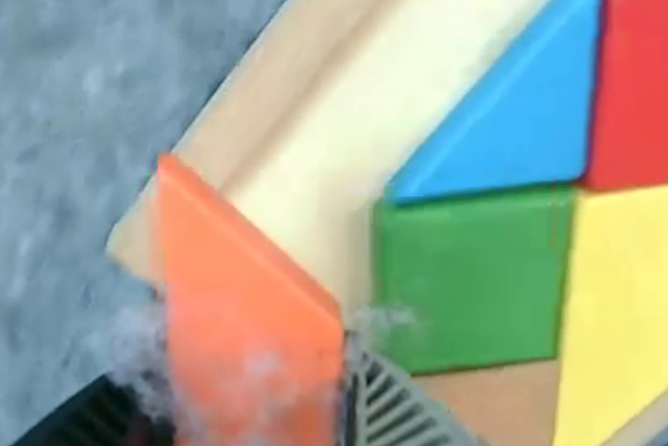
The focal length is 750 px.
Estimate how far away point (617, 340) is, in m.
0.150
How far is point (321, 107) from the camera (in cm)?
13.2
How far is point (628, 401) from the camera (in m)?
0.157
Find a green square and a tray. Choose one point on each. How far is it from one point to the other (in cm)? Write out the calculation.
Green square: pixel (471, 275), depth ≈ 13.9 cm
Tray: pixel (288, 57), depth ≈ 12.2 cm
Offset in the image plane ≈ 5.0 cm
Depth offset = 13.9 - 12.2 = 1.7 cm
Total distance = sqrt(offset in the image plane^2 + depth offset^2) = sqrt(5.0^2 + 1.7^2) = 5.3 cm
